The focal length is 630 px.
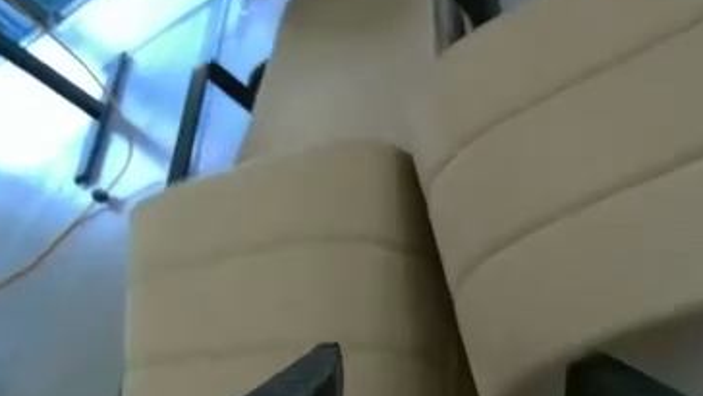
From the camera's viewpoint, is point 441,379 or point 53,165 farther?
point 53,165

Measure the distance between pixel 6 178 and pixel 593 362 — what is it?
3.62 metres

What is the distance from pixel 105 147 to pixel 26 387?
1.06 m

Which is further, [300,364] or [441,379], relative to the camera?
[441,379]

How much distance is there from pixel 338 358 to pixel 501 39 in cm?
7.3

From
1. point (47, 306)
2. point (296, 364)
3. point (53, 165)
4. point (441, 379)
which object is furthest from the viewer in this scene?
point (53, 165)

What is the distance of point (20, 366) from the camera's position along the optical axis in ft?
7.69

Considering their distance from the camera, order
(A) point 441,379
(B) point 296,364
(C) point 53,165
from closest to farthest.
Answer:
1. (B) point 296,364
2. (A) point 441,379
3. (C) point 53,165

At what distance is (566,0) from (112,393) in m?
2.10

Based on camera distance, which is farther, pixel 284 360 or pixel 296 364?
pixel 284 360

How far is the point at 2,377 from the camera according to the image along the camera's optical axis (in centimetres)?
236.9

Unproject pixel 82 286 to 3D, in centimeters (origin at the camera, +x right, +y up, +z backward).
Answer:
(-99.3, -33.5, -237.2)

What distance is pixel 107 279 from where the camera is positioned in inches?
90.52

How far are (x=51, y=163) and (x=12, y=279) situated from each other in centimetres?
61.0

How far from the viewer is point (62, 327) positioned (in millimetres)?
2312

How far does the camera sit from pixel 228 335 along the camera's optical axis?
150 millimetres

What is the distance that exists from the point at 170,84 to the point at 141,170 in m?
0.45

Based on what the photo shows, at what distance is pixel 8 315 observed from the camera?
8.438 feet

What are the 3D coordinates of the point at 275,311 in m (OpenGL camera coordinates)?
(-0.018, -0.027, -0.146)

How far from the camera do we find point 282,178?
16.0cm

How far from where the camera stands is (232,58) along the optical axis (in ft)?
8.46

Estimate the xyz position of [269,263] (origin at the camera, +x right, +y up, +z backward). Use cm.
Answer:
(-1.9, -1.6, -15.2)

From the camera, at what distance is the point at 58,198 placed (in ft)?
9.28
